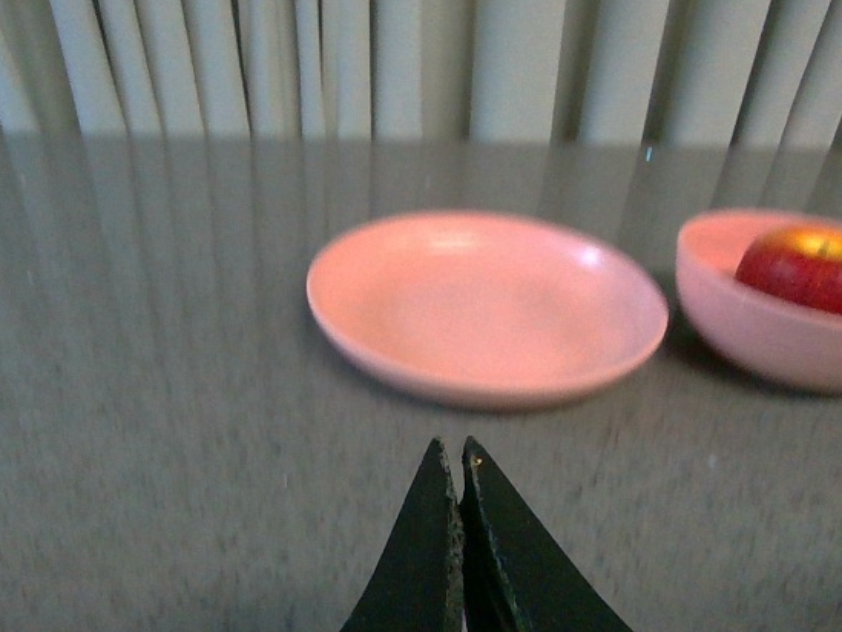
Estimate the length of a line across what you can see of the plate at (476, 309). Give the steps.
Actual span: about 18.4 cm
Edges: (308, 285), (661, 335)
Span in the image = sqrt((661 - 308)^2 + (335 - 285)^2) = 357 px
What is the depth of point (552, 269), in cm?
39.6
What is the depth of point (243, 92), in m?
0.68
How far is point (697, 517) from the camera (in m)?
0.23
